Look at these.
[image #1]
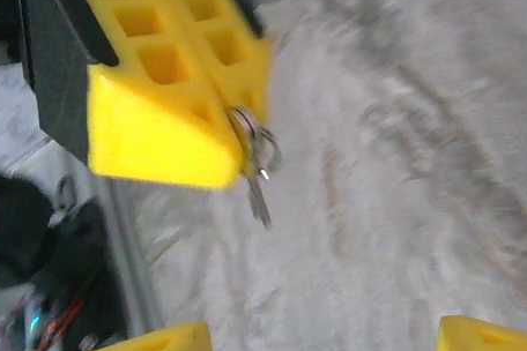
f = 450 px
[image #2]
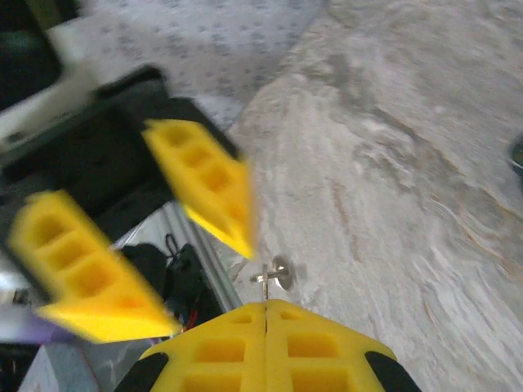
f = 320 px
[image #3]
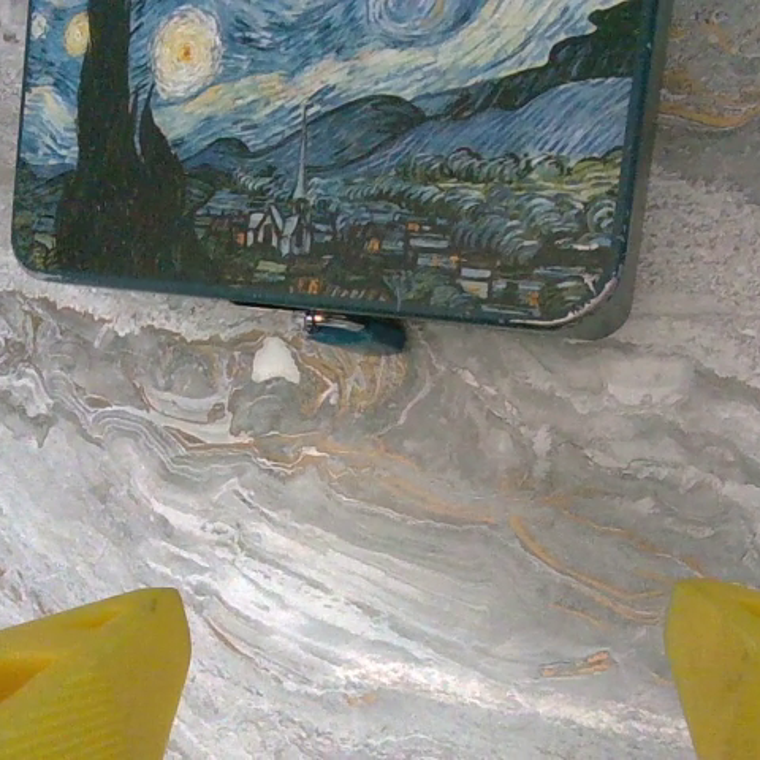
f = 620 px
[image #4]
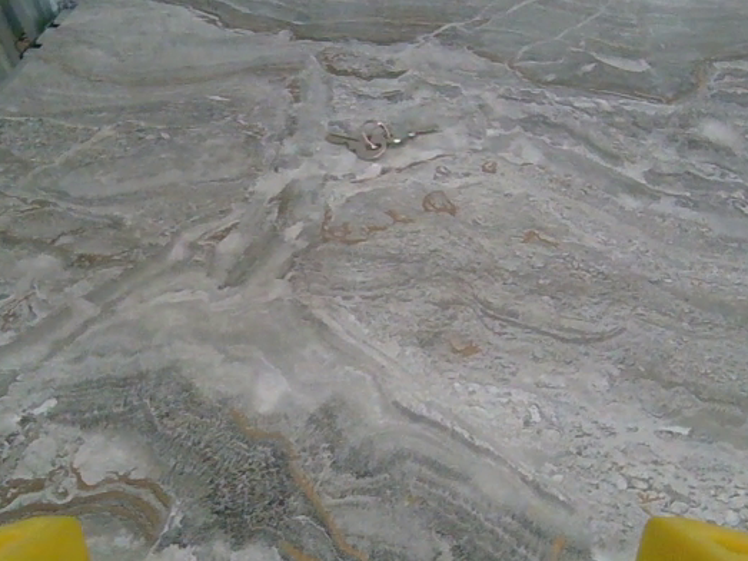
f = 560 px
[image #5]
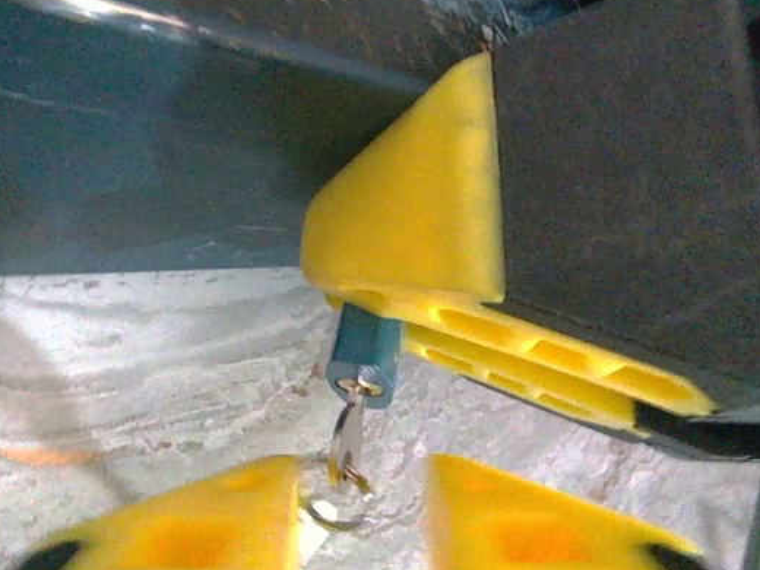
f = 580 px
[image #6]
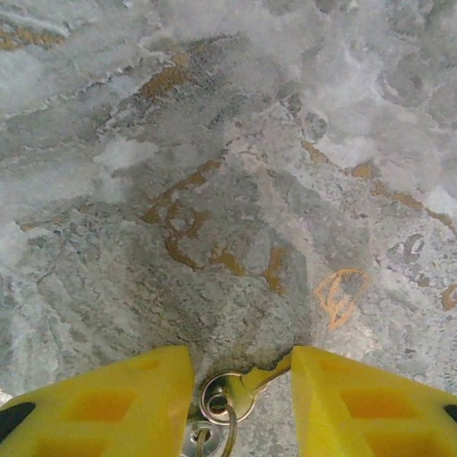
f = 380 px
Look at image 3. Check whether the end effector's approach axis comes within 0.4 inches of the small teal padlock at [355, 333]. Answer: No.
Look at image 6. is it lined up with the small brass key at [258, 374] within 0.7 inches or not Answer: Yes.
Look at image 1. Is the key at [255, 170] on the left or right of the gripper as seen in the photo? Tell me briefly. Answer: The key at [255, 170] is positioned to the gripper's left.
